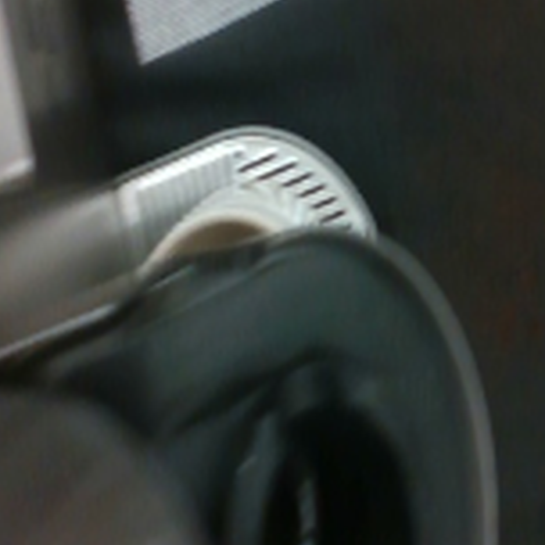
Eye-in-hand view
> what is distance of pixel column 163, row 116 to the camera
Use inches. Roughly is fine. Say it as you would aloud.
nineteen inches
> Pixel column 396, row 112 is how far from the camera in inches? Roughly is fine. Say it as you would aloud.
nineteen inches
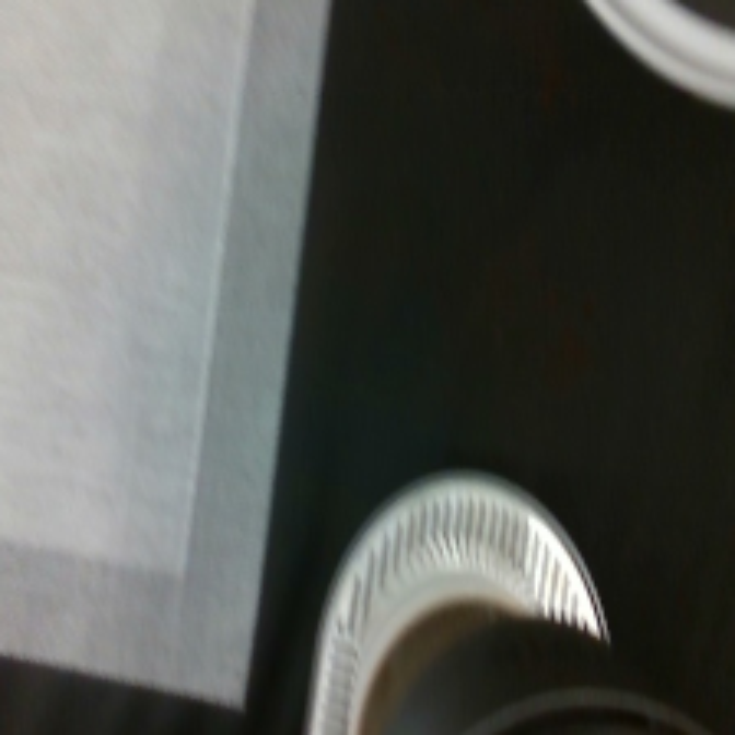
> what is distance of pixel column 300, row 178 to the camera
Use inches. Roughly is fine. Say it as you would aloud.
seventeen inches
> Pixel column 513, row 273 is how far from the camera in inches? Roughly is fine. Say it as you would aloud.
seventeen inches
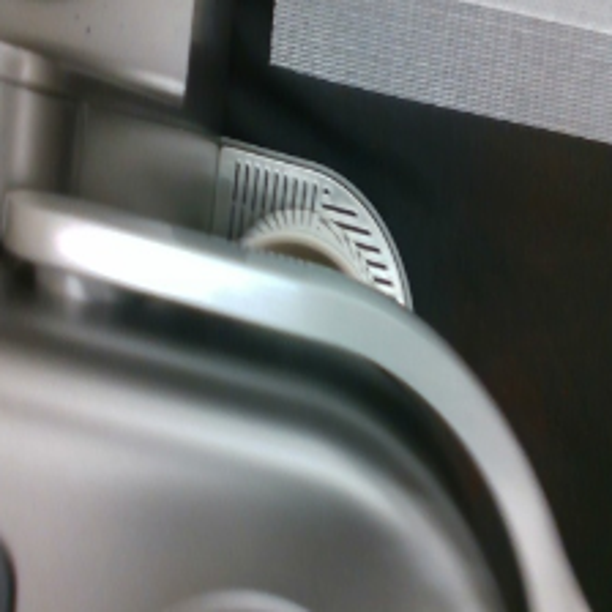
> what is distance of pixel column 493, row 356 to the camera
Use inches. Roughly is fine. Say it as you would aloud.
seventeen inches
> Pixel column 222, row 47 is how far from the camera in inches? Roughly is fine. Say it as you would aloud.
fourteen inches
